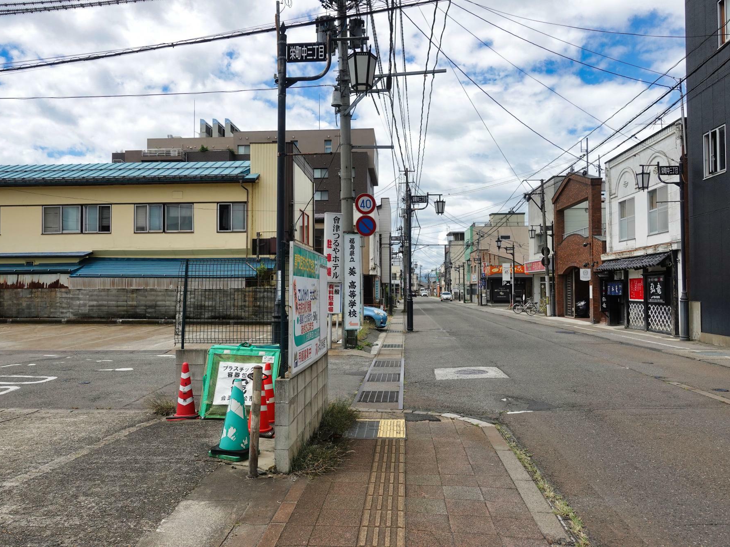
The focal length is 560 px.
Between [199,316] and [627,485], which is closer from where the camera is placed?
[627,485]

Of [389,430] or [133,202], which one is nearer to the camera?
[389,430]

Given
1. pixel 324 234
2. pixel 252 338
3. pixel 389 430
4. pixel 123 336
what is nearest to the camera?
pixel 389 430

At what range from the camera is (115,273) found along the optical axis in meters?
26.5

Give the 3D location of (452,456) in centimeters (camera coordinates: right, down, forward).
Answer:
(91, 190, 576)

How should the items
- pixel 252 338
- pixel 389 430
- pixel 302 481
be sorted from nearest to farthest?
1. pixel 302 481
2. pixel 389 430
3. pixel 252 338

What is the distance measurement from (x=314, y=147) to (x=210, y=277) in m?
53.5

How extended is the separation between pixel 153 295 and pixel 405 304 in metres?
12.0

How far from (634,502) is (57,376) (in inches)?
405

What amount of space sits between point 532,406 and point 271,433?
4037 mm

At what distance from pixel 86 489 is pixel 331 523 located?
2.15 meters

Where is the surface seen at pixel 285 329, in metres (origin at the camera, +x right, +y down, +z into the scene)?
(-0.81, 0.56, 5.61)

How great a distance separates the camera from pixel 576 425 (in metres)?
7.07

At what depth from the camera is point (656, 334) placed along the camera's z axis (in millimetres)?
21589

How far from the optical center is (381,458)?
5.63m

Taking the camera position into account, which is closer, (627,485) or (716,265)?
(627,485)

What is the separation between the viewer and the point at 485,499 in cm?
461

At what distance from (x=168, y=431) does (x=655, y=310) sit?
2123 centimetres

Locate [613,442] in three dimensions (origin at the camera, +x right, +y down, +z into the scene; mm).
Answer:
(2786, 1902, 6253)

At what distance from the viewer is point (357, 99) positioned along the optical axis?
1263 centimetres

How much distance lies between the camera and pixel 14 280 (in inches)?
1017

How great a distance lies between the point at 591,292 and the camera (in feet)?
98.5

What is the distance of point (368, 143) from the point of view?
2276 inches
